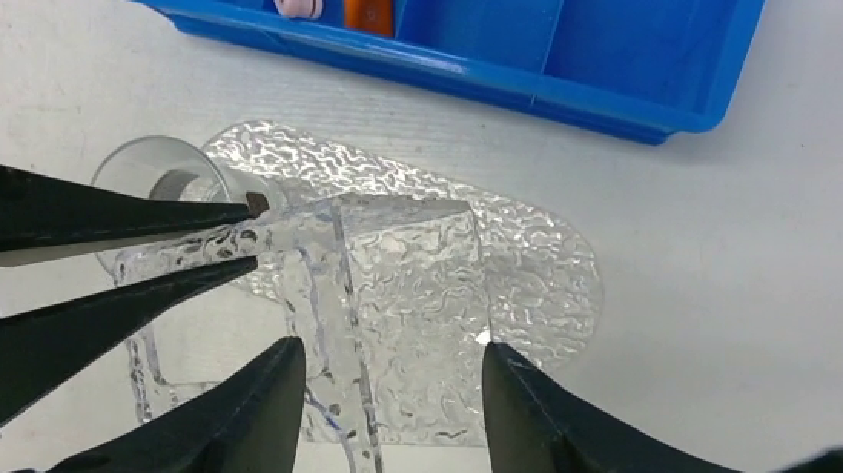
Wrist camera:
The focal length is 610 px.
Looking at the image, does the blue bin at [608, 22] sit to the right of the end effector?
Yes
how far ahead of the gripper tips is the blue bin along its axis
Approx. 28.0 centimetres
